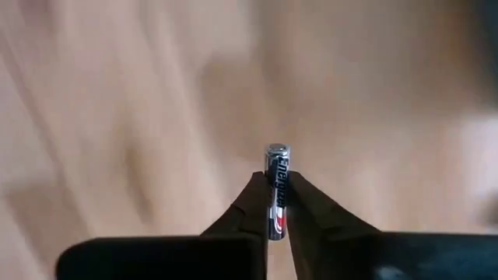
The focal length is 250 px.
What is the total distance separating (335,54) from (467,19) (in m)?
0.079

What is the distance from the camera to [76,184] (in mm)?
160

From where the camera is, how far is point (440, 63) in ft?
0.498

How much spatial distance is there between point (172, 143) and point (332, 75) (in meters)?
0.106

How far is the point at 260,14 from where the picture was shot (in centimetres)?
14.3

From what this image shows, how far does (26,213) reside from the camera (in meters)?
0.163

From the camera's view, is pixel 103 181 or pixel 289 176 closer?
pixel 289 176

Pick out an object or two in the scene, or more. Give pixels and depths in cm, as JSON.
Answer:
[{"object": "single dark battery", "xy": [276, 186], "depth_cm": 9.7}]

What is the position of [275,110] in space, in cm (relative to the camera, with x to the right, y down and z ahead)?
(1.3, -1.9, 15.5)

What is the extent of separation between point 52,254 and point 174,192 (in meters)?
0.096

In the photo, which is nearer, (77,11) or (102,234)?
(77,11)

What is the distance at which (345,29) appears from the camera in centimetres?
14.6

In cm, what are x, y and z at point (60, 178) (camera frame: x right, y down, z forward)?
(-12.3, 2.4, 15.9)

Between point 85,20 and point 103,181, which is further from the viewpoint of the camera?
point 103,181

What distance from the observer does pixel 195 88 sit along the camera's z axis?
15.0 cm

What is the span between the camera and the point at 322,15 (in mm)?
144

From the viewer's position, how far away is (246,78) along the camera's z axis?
15.0 cm

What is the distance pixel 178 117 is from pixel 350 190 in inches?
4.71
